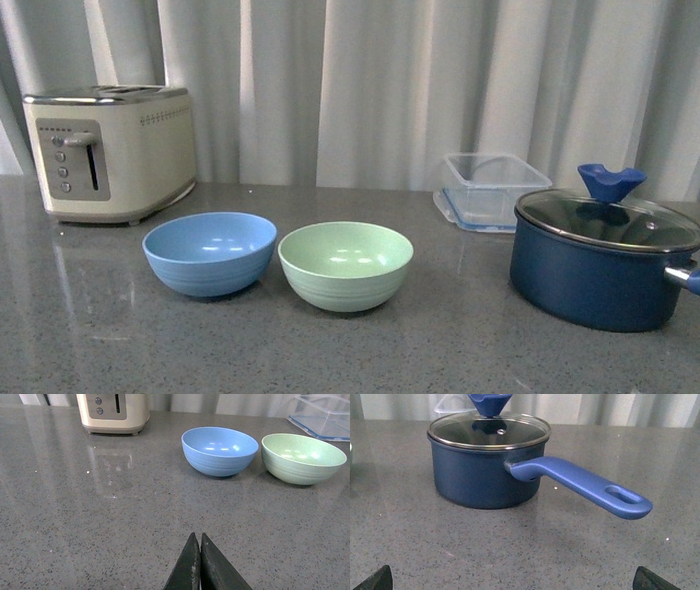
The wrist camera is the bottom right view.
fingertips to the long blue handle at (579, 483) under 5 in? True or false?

False.

